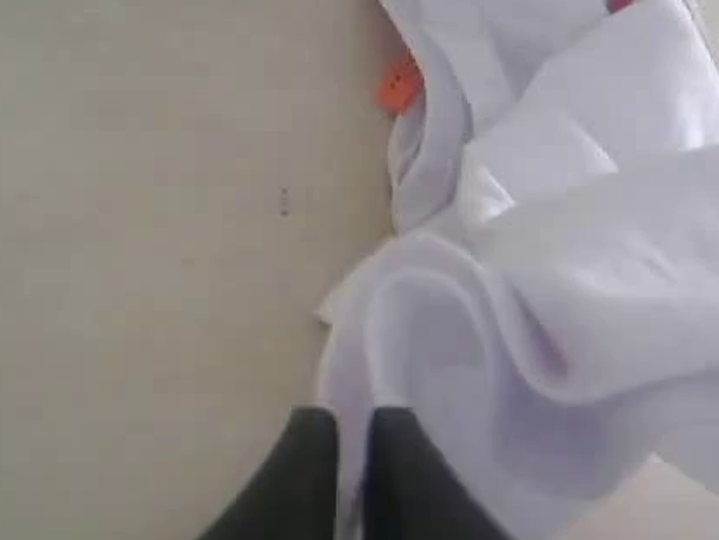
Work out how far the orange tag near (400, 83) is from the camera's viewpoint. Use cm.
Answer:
That's 39.1 cm.
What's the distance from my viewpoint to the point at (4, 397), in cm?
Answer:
Somewhere near 27.0 cm.
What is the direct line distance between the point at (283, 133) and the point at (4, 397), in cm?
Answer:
Looks like 14.8 cm.
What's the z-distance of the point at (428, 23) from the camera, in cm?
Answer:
Approximately 38.8 cm.
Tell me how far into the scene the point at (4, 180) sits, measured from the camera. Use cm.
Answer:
Approximately 28.3 cm.
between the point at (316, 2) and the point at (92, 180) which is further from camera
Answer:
The point at (316, 2) is the farther one.
